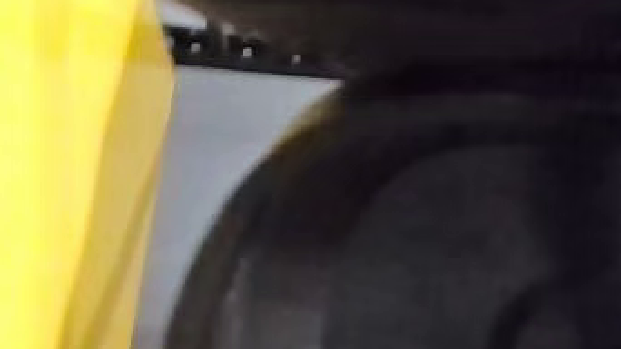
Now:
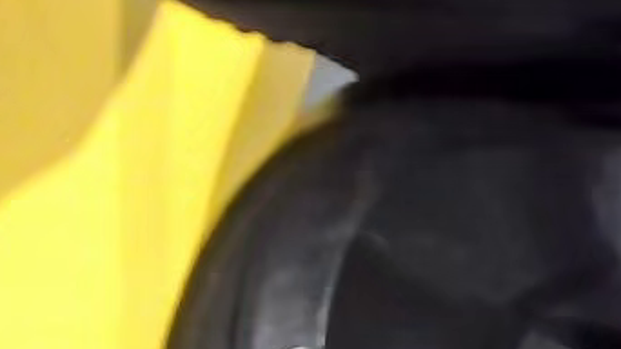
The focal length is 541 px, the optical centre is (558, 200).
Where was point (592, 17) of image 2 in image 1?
on the gripper
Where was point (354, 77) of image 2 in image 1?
on the gripper
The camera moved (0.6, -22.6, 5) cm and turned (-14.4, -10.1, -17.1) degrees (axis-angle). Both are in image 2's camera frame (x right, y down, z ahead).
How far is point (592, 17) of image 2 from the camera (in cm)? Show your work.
Same point in image 1: it moves with the camera, so can't triangulate
Depth by eye ≈ 5.5 cm
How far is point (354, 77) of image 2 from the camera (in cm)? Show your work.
Same point in image 1: it moves with the camera, so can't triangulate
Depth by eye ≈ 6.8 cm
